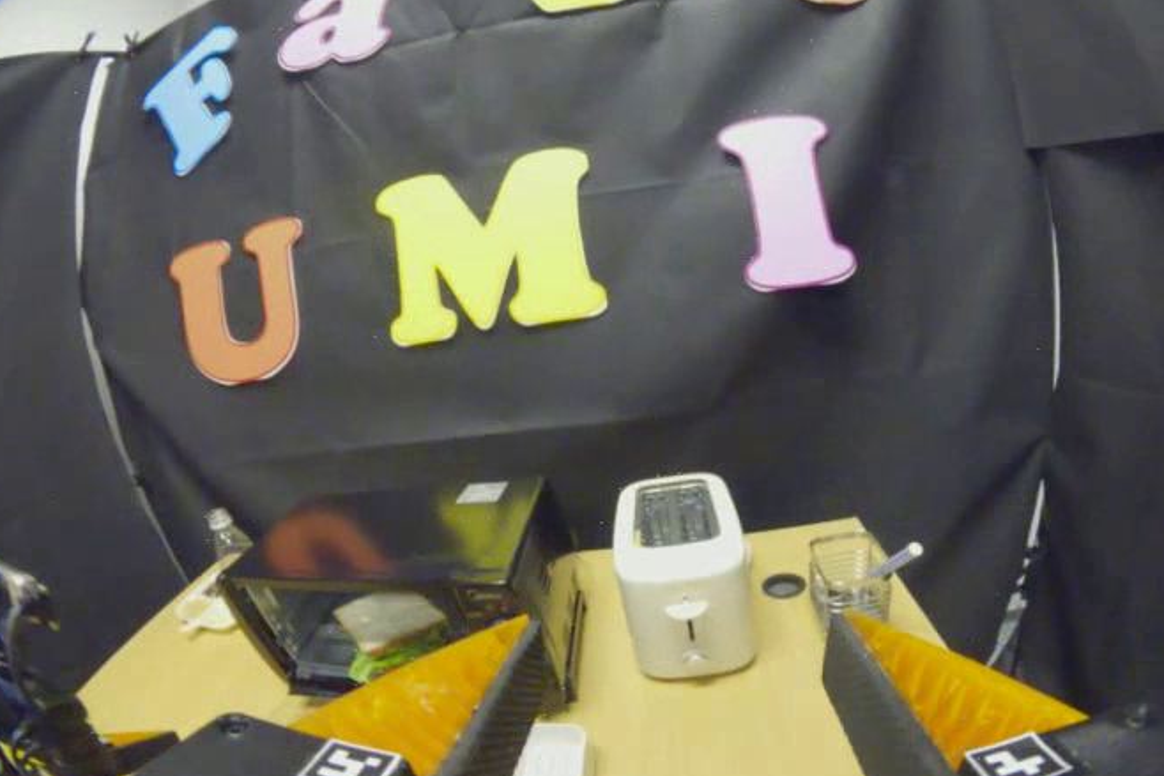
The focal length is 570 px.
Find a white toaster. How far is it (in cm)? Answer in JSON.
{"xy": [681, 548], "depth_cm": 49.6}
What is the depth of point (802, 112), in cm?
76.2
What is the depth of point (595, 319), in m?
0.837
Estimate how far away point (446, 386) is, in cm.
85.7
